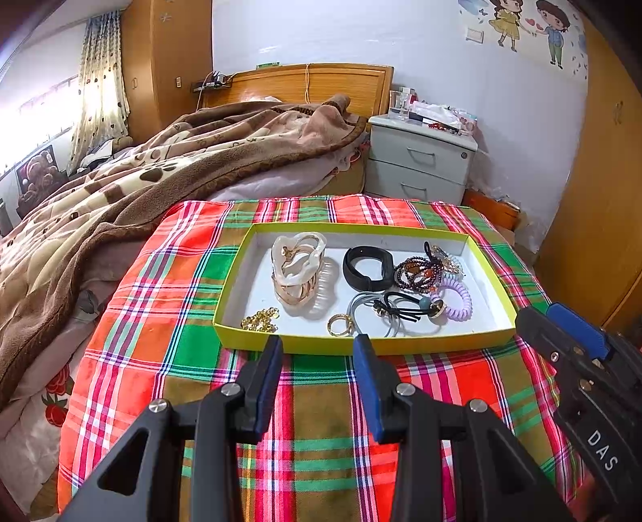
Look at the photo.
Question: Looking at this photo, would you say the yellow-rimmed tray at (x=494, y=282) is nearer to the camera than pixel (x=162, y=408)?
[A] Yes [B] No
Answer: [B]

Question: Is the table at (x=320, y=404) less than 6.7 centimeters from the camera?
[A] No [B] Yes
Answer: [A]

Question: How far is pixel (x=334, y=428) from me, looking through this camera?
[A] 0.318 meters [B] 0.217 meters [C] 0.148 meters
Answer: [C]

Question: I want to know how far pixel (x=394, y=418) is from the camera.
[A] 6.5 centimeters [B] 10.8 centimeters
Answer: [A]

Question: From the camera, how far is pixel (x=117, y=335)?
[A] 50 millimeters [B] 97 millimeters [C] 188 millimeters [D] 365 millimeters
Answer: [C]

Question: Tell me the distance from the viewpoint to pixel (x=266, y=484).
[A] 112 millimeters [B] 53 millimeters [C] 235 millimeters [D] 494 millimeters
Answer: [A]

